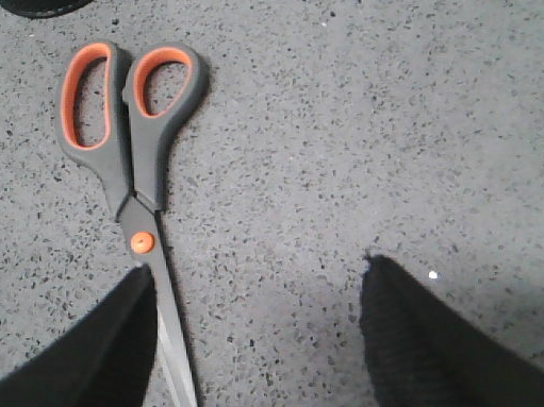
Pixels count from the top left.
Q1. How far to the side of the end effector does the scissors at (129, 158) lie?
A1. Probably 0.064m left.

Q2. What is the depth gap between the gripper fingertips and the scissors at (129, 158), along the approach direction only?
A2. About 0.141m.

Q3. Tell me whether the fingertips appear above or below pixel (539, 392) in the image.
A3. The fingertips appear above pixel (539, 392) in the image.

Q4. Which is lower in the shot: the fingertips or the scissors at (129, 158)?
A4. In the shot, the fingertips appear lower than the scissors at (129, 158).

